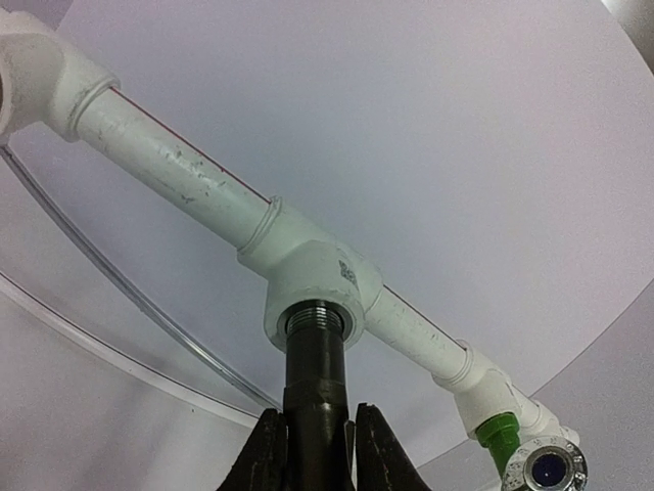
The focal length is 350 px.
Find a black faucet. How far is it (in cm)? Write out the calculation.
Position in the image: (315, 373)
Edge pixels: (284, 397), (347, 395)
Size in pixels = sqrt((347 - 284)^2 + (397 - 395)^2) = 63 px
Actual size: about 1.8 cm
Distance = focal length * actual size / size in pixels = 350 * 1.8 / 63 = 10.0 cm
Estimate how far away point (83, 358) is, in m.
0.39
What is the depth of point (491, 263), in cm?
50.7
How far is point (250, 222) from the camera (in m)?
0.14
